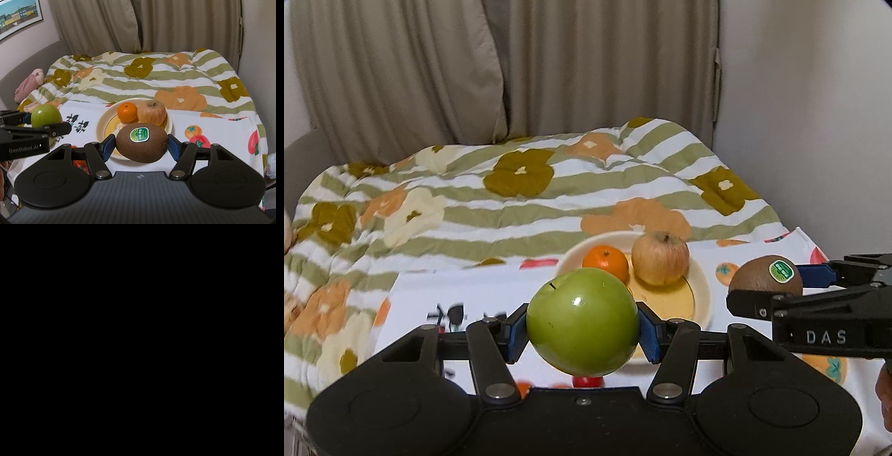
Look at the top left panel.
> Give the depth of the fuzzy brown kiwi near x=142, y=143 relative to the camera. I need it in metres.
0.116 metres
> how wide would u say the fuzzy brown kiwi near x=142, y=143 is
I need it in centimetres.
5.2 centimetres
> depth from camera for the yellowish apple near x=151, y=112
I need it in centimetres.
29.5 centimetres
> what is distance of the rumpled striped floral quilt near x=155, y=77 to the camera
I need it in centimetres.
83.4 centimetres
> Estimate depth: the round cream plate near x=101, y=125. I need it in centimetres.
34.5 centimetres
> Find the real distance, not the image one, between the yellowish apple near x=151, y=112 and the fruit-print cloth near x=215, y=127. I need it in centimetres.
18.5 centimetres
